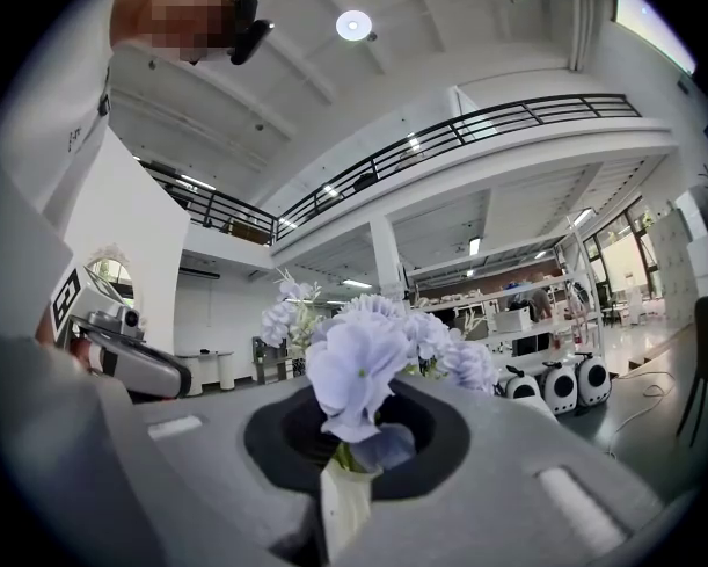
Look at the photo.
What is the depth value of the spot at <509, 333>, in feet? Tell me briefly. Close to 4.3 feet.
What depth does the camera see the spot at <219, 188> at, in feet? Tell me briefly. 15.9 feet or so.
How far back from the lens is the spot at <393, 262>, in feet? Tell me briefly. Close to 6.2 feet.
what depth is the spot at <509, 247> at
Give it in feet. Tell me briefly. 4.4 feet or so.
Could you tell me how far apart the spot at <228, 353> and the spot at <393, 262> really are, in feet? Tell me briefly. approx 11.7 feet
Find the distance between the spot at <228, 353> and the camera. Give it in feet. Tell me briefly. Its depth is about 9.9 feet.
